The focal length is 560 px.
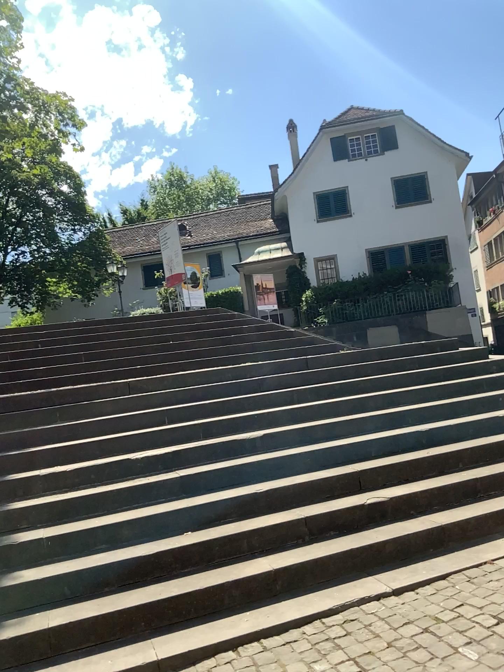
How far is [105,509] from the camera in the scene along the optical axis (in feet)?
12.4

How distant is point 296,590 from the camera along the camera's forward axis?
3.14m

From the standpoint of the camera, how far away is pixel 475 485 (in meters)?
4.22

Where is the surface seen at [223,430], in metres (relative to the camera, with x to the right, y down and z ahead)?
(-0.26, 0.85, 4.96)

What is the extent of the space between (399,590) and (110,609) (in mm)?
1548

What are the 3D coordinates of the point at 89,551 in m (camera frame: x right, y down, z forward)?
(-0.99, 1.32, 3.40)

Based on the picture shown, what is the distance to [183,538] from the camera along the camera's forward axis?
351 centimetres

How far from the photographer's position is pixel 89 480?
13.5ft

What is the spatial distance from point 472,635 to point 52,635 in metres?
2.01

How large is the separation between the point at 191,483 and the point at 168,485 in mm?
173

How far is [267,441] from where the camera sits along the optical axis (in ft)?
15.8

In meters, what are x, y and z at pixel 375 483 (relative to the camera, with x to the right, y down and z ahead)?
(0.91, 1.11, 4.17)

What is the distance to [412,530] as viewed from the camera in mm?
3662

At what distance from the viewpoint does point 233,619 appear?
290cm

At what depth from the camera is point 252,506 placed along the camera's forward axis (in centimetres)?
386
